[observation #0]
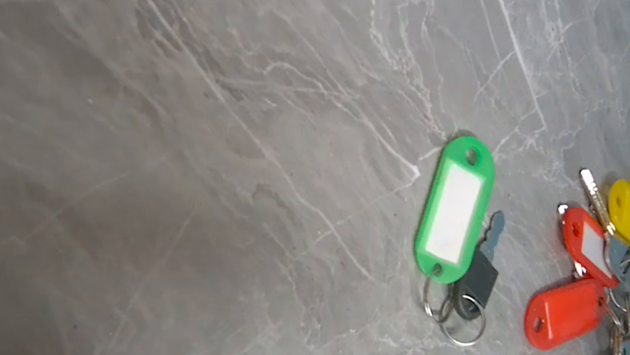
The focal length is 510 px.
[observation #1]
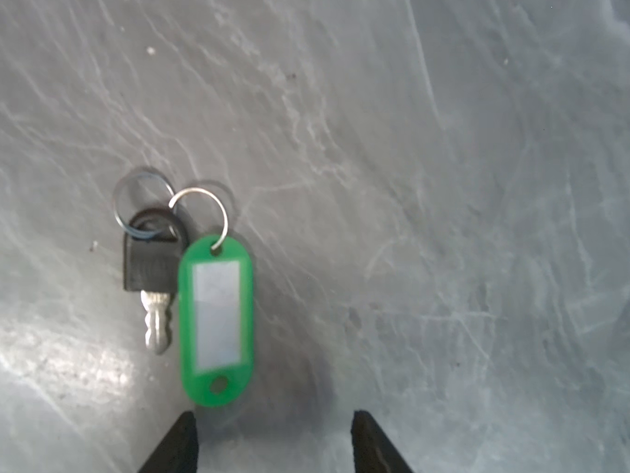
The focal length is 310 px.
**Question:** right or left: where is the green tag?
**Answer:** left

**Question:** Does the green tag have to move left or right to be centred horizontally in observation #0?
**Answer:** left

